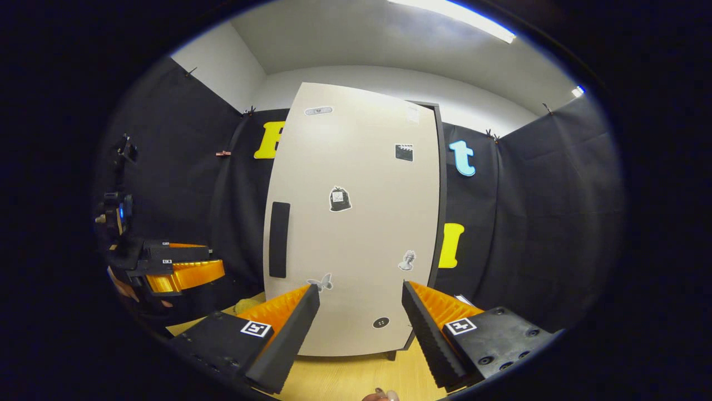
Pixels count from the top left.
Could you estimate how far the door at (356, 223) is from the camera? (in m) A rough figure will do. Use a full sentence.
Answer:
The door at (356, 223) sits 0.34 m from the camera.
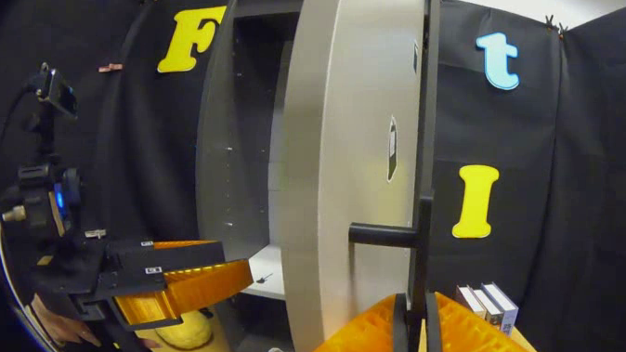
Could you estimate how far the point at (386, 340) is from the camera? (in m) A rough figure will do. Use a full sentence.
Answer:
The point at (386, 340) sits 0.09 m from the camera.
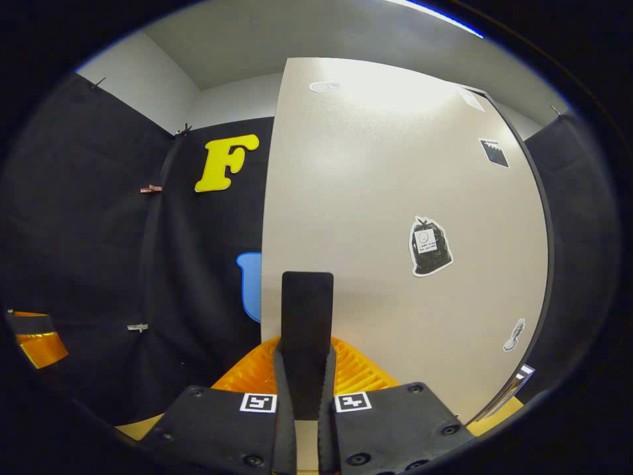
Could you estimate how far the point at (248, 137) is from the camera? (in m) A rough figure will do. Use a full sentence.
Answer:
The point at (248, 137) sits 0.77 m from the camera.
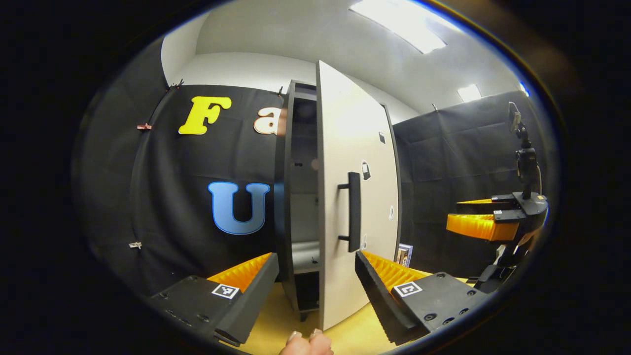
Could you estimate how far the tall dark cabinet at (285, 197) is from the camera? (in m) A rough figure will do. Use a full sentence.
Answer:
The tall dark cabinet at (285, 197) sits 0.36 m from the camera.
